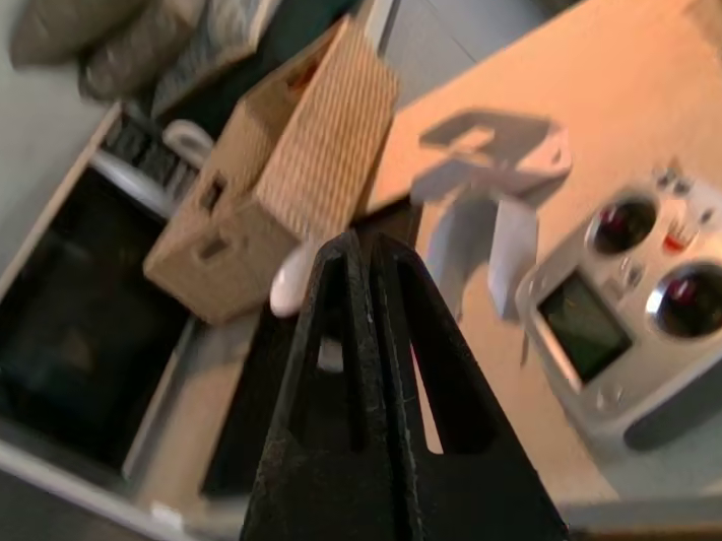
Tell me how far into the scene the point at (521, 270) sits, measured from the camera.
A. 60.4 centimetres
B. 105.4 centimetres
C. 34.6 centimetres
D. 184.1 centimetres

A

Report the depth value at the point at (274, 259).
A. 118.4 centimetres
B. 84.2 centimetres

B

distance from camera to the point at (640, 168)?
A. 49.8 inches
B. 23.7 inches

B

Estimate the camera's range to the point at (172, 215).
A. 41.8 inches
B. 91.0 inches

A

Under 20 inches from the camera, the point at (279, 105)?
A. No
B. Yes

A

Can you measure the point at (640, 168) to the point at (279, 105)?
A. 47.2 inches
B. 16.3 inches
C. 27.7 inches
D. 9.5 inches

C

